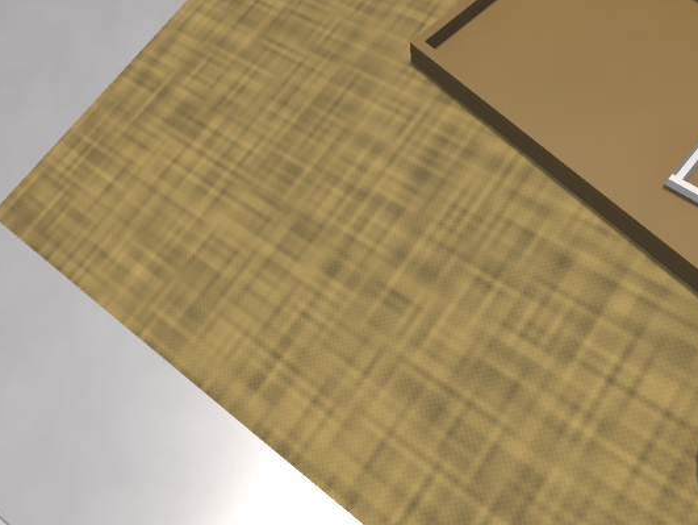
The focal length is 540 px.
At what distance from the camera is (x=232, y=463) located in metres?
0.22

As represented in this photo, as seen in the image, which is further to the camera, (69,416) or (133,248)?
(133,248)

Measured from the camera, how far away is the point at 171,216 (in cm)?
27.0

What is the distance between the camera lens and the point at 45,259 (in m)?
0.27

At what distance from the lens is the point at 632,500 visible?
19.4 centimetres

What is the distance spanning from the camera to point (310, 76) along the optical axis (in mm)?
289

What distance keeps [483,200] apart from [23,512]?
0.24 metres

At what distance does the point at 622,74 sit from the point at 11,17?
1.207 feet

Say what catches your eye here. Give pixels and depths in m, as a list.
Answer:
- hex key [697, 157]: 0.230 m
- tray [619, 98]: 0.252 m

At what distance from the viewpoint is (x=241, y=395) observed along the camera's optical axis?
23.1cm

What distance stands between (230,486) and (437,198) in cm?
15.5

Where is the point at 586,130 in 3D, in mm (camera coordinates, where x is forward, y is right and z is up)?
(248, 108, 60)

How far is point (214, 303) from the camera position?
24.9 cm

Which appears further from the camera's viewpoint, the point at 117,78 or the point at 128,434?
the point at 117,78

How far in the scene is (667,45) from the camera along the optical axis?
258 mm

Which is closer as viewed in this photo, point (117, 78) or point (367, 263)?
point (367, 263)

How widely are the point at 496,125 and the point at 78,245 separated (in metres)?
0.22

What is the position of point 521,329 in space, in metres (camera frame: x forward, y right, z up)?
(0.223, 0.071, -0.028)
